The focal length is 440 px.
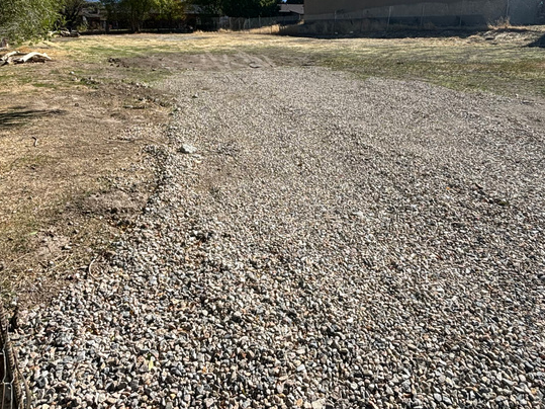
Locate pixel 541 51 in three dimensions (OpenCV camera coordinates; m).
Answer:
(10.68, -6.11, 16.20)

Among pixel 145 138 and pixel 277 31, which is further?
pixel 277 31

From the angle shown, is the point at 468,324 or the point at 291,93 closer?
the point at 468,324

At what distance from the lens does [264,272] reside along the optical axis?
348 cm

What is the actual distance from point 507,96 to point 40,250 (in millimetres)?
9199

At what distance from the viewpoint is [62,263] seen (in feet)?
11.6

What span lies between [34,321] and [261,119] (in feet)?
17.6

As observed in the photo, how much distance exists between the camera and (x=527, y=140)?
247 inches

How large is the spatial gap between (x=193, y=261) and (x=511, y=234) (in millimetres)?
2745

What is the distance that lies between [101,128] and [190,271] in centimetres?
453

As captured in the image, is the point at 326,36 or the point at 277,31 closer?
the point at 326,36

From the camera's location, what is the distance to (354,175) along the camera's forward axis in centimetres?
518

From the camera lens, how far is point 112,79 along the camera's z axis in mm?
11940

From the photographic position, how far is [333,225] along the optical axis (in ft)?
13.4

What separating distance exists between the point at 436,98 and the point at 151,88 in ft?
22.3

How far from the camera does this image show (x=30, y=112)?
26.0ft

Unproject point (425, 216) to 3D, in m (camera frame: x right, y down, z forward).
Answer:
(1.47, 0.08, 4.21)

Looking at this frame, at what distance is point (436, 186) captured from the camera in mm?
4823

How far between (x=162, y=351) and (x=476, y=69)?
13318 millimetres

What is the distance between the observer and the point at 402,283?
333 centimetres

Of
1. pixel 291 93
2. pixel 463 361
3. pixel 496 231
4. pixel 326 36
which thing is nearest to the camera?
pixel 463 361

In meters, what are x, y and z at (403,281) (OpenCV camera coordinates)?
(0.98, 0.55, 3.35)

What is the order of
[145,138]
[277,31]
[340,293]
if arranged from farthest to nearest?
[277,31] → [145,138] → [340,293]
